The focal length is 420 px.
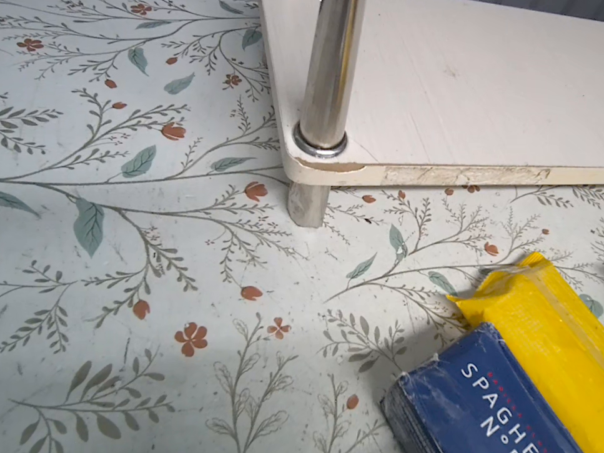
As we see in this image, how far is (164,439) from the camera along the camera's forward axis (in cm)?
20.3

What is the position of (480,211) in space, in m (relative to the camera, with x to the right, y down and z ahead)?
(0.141, -0.011, 0.315)

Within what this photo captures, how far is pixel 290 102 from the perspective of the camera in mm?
251

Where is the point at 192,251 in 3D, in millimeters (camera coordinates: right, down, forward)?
(-62, 15, 264)

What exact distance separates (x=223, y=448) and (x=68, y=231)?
14.6 cm

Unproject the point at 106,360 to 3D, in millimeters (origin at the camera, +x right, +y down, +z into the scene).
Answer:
(-93, 62, 222)

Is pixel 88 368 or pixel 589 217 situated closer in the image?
pixel 88 368

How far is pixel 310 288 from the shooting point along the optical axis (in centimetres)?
25.8

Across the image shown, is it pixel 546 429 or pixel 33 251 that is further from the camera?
pixel 33 251

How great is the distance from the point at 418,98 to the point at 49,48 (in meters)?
0.276

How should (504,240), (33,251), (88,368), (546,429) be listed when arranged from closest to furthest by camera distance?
(546,429) → (88,368) → (33,251) → (504,240)

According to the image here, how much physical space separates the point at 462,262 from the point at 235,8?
0.312m

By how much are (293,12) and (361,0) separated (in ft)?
0.493

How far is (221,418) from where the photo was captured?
0.689 feet

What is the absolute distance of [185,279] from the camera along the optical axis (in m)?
0.252

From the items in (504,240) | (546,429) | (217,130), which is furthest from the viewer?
(217,130)

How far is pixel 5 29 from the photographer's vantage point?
35.8 cm

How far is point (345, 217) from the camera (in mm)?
294

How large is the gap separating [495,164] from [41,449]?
26.8 cm

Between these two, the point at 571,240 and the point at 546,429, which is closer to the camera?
the point at 546,429

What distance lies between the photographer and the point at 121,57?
0.359m

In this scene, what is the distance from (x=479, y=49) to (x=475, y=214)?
0.124 metres

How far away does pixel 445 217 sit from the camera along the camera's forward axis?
30.6 centimetres
